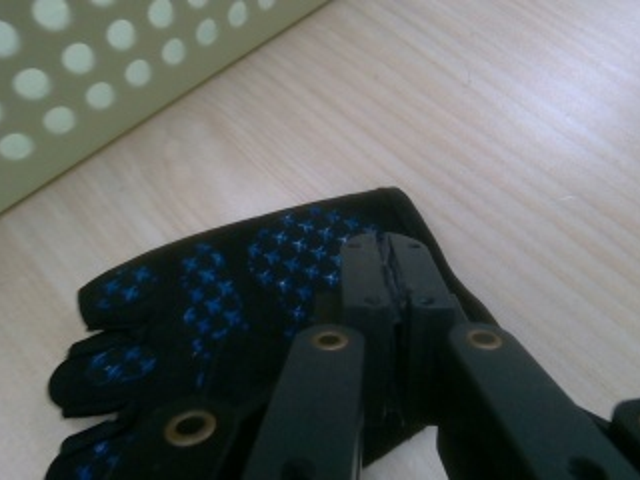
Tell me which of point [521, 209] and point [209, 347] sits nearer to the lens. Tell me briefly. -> Looking at point [521, 209] and point [209, 347], the camera sits closer to point [209, 347].
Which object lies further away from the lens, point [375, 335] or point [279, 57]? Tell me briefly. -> Of point [375, 335] and point [279, 57], the more distant from the viewpoint is point [279, 57].
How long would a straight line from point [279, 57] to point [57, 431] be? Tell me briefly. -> The estimated distance from point [57, 431] to point [279, 57] is 15.6 cm.
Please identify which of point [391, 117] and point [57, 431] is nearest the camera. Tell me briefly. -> Of point [391, 117] and point [57, 431], the lower depth value goes to point [57, 431].
